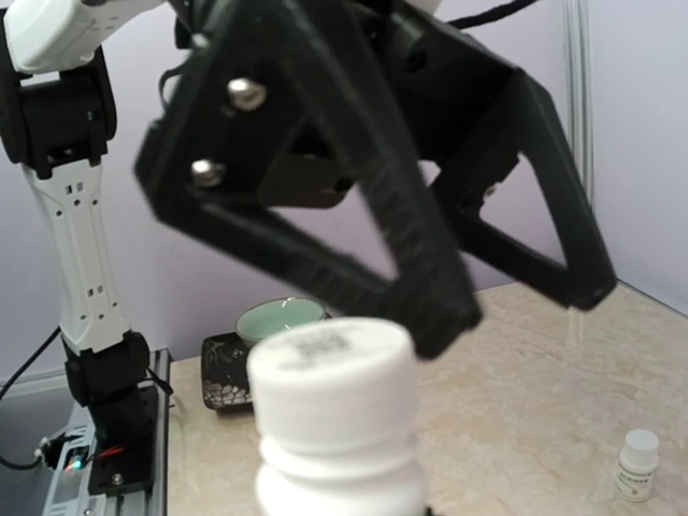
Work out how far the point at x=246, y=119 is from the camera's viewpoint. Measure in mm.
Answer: 116 mm.
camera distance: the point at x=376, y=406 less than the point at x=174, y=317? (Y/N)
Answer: Y.
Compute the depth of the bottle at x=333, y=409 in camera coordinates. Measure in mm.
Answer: 73 mm.
